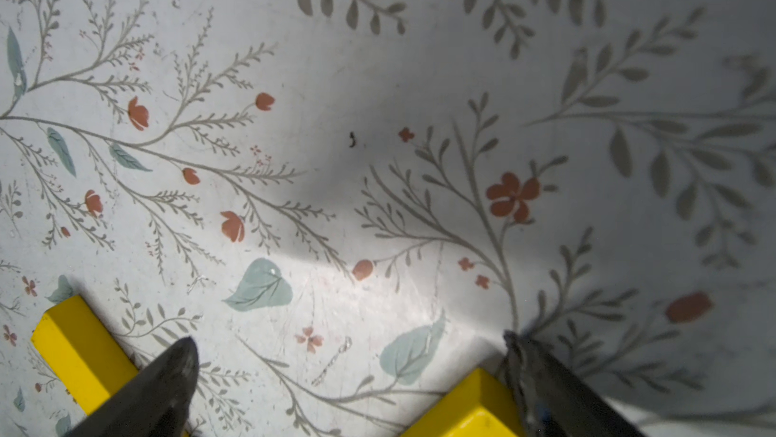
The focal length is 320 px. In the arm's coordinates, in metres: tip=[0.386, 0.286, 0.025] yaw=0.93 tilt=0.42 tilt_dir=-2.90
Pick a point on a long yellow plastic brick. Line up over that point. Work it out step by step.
Long yellow plastic brick: at (468, 432)
Spot straight below the gripper: (376, 326)
Gap right in the picture: about 0.031 m
Gap up in the picture: about -0.018 m
Picture right, in the arm's axes = (cos(yaw), sin(yaw)) = (cos(0.93), sin(0.93)) = (0.598, 0.802)
Picture up, in the arm's axes = (-sin(yaw), cos(yaw)) = (-0.802, 0.598)
Move = gap right * picture right + gap up * picture up = 0.031 * (0.598, 0.802) + (-0.018) * (-0.802, 0.598) = (0.033, 0.014) m
Goal = tip + move = (0.386, 0.286) + (0.033, 0.014) = (0.419, 0.300) m
Length of the move = sqrt(0.033^2 + 0.014^2) = 0.036 m
Lined up before the move (within 0.02 m)? 0.036 >= 0.02, so no
